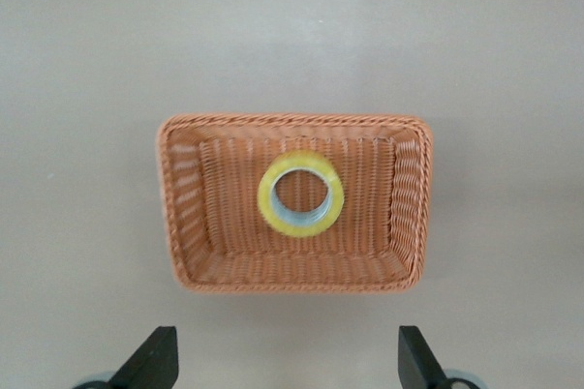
After going 30 inches forward, am I still short of the brown basket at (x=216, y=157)? -> No
How much do the fingers need to go left or right to get in line with the brown basket? -> 5 inches to the left, approximately.
End effector frame, image vertical: up or down toward the brown basket? -> Move up in the image.
